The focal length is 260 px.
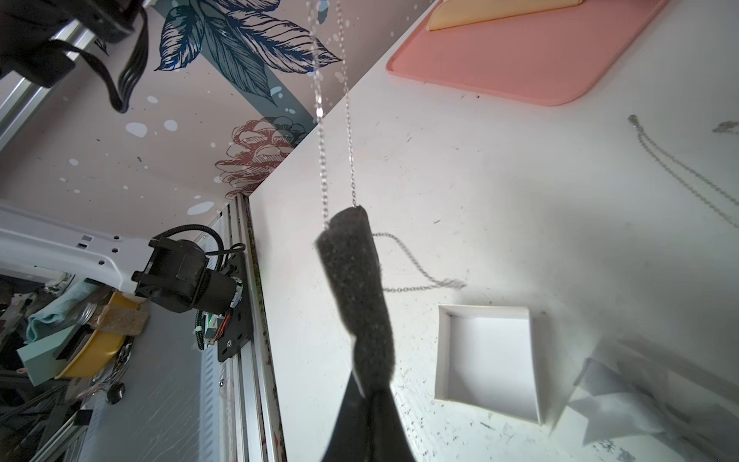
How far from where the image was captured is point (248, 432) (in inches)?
12.92

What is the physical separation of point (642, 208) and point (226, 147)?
71.7 cm

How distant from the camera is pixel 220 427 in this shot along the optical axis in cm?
35.4

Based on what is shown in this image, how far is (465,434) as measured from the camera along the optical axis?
21.0 centimetres

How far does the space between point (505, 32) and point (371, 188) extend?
298mm

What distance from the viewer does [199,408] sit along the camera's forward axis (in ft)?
1.295

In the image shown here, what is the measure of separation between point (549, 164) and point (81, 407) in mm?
1020

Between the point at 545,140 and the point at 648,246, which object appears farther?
the point at 545,140

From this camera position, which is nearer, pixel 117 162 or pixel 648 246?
pixel 648 246

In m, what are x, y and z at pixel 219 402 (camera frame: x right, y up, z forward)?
(-0.214, -0.235, 0.375)

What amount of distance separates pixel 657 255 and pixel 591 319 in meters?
0.066

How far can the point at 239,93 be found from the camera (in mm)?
577

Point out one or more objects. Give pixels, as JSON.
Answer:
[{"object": "thin silver necklace chain", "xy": [323, 168]}]

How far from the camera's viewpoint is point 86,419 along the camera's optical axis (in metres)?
0.570

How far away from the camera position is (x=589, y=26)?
0.315 m

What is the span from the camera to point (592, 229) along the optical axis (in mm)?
225

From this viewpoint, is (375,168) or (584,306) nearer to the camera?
(584,306)

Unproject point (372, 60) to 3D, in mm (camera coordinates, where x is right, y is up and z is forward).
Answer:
(13, 394, 654)
